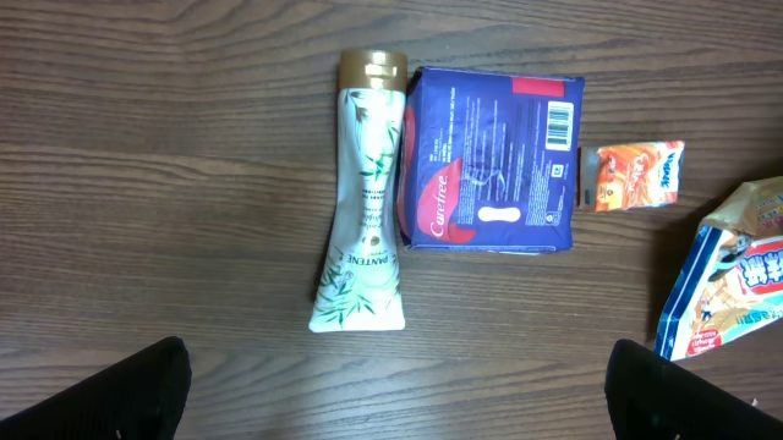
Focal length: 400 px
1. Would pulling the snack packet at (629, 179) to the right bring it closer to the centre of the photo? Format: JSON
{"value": "no"}
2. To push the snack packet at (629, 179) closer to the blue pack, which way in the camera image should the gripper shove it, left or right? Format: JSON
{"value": "left"}
